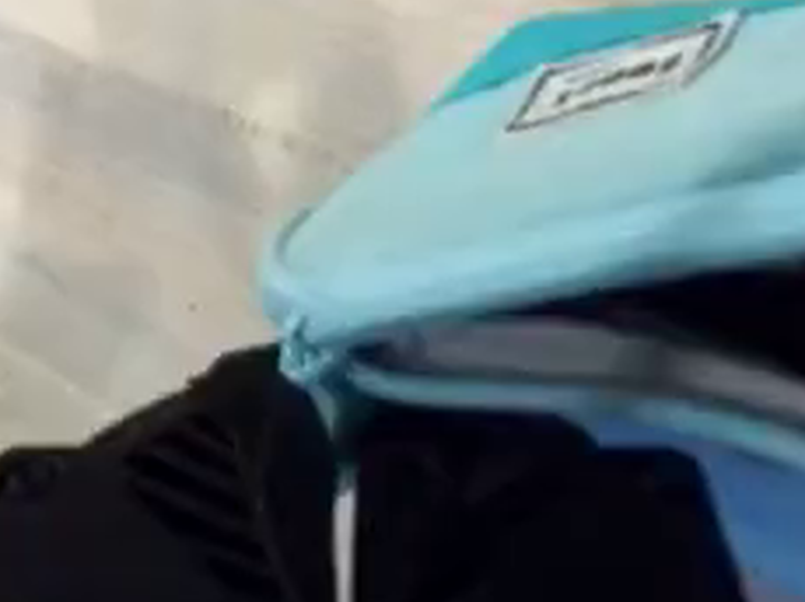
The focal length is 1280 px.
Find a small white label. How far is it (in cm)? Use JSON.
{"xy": [649, 68], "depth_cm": 19.3}
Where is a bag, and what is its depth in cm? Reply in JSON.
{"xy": [680, 141], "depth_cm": 16.8}
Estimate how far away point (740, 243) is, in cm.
16.3
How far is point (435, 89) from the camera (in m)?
0.26
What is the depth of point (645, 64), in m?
0.19
